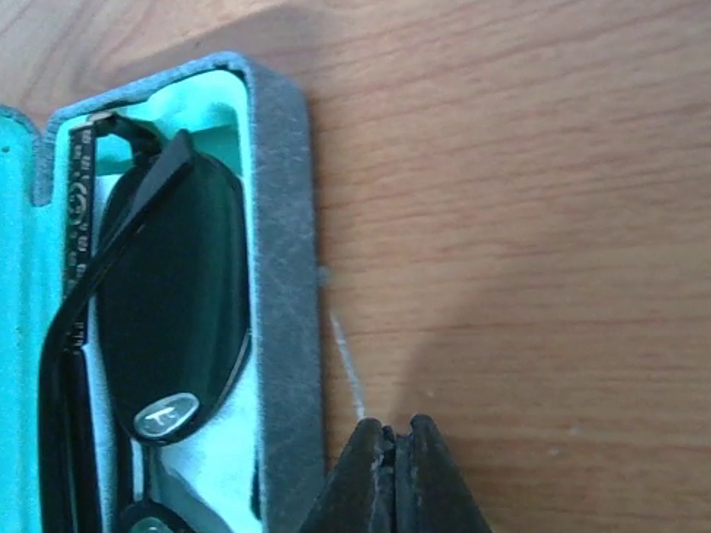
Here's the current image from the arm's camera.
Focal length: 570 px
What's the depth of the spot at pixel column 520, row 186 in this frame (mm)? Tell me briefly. About 88 mm.
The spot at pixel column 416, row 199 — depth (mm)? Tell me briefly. Maybe 98 mm.
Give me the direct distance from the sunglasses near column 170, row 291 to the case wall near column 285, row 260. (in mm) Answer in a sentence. They're about 23 mm apart.
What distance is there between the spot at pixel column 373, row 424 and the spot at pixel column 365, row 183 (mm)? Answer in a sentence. It comes to 42 mm.
